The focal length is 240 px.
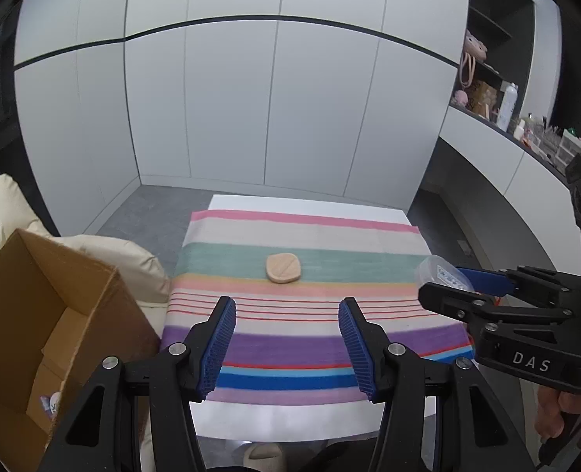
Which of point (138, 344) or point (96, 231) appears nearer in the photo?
point (138, 344)

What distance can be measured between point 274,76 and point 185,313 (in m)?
1.085

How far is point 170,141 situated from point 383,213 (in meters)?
1.236

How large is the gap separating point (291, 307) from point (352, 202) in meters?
1.121

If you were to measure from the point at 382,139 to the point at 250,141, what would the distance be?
2.298 ft

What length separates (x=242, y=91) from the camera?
1.020 m

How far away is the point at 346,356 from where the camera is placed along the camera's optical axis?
13.04 inches

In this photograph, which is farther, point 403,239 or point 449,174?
point 449,174

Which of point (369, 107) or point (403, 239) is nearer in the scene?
point (403, 239)

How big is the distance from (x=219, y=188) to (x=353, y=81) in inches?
38.85

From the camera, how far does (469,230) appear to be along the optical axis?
4.587ft

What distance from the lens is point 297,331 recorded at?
1.171 ft

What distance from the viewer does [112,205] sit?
45.78 inches

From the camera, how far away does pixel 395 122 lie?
3.420ft

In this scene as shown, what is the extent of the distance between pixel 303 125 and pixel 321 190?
0.403m

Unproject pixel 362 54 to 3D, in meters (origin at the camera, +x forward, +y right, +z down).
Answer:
(0.840, 0.338, -0.843)

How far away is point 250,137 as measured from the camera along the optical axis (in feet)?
3.901

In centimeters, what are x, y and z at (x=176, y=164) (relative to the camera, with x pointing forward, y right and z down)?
(132.2, -70.8, -45.0)

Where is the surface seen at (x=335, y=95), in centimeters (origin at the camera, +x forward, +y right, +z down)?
(100.0, 21.9, -67.7)

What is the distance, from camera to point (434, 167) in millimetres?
1703

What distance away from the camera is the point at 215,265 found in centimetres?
43.4

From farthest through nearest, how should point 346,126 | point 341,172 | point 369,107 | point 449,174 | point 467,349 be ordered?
point 449,174, point 341,172, point 346,126, point 369,107, point 467,349

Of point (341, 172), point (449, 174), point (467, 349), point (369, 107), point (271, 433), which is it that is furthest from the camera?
point (449, 174)
